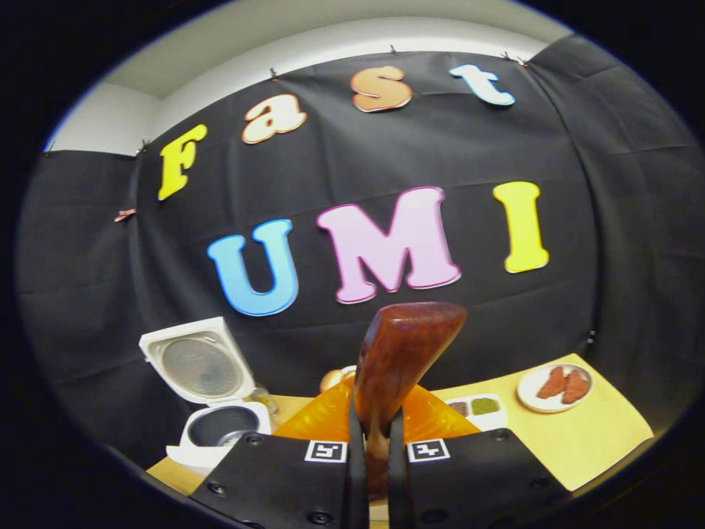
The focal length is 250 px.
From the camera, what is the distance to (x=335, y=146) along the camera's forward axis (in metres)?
0.66

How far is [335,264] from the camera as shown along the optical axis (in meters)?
0.69

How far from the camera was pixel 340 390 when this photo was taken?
4.55 inches

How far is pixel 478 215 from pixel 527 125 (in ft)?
1.63

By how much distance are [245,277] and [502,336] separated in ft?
2.80

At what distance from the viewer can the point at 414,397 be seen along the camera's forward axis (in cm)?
10.2

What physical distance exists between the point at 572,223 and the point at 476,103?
0.58 metres

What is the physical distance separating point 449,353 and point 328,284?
1.452 feet

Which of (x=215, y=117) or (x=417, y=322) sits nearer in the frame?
(x=417, y=322)

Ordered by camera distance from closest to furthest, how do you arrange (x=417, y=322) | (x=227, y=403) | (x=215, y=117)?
(x=417, y=322) → (x=227, y=403) → (x=215, y=117)

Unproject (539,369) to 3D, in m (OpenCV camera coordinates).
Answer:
(0.501, 0.325, 0.447)

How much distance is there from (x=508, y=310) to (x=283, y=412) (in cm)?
79.6

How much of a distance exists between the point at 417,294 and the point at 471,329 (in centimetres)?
21.5

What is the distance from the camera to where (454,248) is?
0.63 m

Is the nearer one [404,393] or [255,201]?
[404,393]

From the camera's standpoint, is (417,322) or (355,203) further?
(355,203)

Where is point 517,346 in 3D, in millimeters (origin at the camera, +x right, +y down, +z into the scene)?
(542, 310, 619)

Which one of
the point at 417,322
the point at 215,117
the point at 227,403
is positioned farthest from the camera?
the point at 215,117

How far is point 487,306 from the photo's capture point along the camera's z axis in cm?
62.8

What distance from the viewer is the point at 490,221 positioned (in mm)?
608

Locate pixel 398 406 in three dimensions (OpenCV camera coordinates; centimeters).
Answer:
(1.7, 6.5, 8.1)

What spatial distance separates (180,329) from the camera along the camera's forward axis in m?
0.40

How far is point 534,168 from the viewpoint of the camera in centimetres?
56.5
